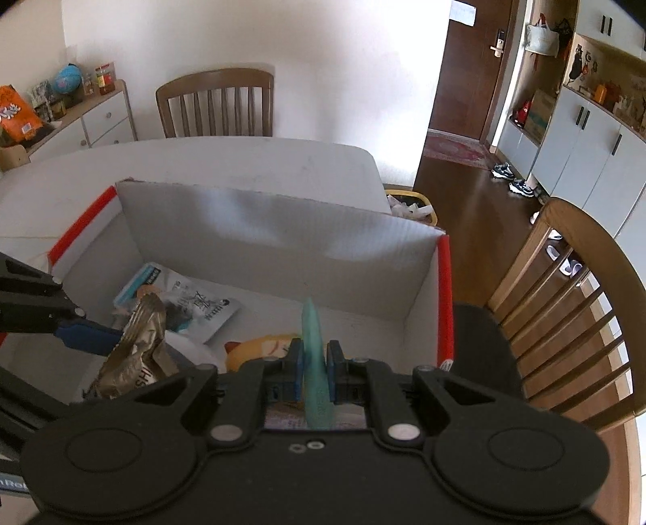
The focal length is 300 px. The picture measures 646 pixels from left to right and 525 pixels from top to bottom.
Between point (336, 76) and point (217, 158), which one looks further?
point (336, 76)

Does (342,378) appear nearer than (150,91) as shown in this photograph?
Yes

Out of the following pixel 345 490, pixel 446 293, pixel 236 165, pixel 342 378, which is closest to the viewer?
pixel 345 490

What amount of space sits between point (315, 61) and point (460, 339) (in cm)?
101.6

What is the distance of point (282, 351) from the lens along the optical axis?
176 millimetres

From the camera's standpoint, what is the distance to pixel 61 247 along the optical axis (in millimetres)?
170

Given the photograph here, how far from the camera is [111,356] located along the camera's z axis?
0.135 m

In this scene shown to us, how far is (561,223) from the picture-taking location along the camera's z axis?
43.6 centimetres

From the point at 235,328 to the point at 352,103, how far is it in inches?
41.80

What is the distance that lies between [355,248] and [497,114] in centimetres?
292.7

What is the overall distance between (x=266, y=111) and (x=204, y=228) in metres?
0.952

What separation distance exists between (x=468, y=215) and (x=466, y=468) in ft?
6.322

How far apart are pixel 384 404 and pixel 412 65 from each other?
1.174 metres

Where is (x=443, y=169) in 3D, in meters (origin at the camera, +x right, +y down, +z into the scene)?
(0.962, -0.803, 2.032)

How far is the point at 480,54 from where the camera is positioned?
1810 mm

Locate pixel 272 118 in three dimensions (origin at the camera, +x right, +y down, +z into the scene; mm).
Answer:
(-167, -601, 1033)

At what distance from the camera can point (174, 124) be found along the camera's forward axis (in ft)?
3.233

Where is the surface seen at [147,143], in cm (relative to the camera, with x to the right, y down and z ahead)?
(-34.9, -27.3, 50.9)

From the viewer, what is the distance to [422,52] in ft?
2.667

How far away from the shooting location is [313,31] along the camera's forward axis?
2.630 ft

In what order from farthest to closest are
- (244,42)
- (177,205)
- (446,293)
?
(244,42) > (177,205) > (446,293)

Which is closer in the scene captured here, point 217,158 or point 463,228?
point 217,158

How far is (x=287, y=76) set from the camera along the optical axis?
0.948 metres
